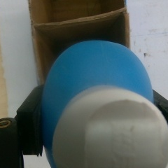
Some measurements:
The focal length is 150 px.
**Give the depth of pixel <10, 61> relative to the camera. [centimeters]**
33.1

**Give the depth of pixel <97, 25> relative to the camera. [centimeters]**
18.0

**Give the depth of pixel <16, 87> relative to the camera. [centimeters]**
33.6

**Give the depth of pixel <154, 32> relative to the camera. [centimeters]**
31.7

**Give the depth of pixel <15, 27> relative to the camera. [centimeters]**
32.3

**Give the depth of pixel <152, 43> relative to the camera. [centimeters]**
31.9

